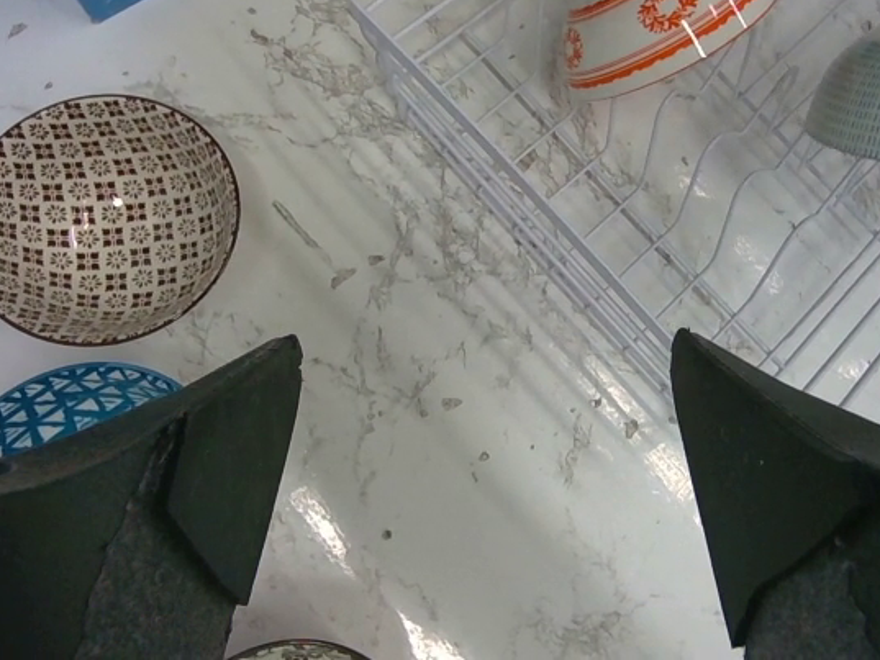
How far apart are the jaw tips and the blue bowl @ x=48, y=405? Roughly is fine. 23 cm.
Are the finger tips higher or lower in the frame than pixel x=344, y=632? Higher.
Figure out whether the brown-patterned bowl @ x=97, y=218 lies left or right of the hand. Left.
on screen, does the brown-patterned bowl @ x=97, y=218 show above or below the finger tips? Above.
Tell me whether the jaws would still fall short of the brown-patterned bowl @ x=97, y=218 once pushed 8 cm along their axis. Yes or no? Yes.
